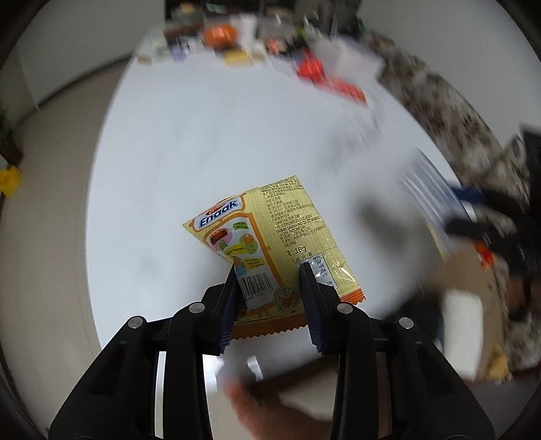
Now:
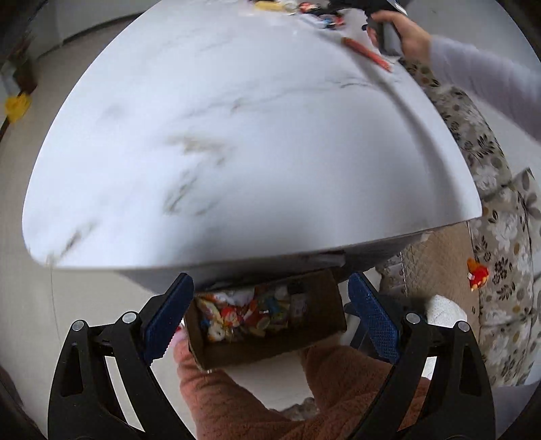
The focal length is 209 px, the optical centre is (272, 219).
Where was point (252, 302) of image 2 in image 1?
hidden
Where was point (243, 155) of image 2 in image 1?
hidden
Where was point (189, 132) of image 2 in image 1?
hidden
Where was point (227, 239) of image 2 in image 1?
[293, 347]
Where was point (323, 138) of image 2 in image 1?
[339, 241]
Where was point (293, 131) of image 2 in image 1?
hidden
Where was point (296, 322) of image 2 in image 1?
hidden
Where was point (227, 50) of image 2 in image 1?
[230, 150]
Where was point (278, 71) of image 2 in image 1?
[285, 169]
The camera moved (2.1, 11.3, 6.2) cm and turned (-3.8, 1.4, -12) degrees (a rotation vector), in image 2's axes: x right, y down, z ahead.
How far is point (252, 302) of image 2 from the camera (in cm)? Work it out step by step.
In image 1: hidden, so can't triangulate
Estimated depth: about 63.5 cm
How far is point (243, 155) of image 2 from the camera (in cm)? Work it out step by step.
In image 1: hidden, so can't triangulate
Estimated depth: about 17.0 cm
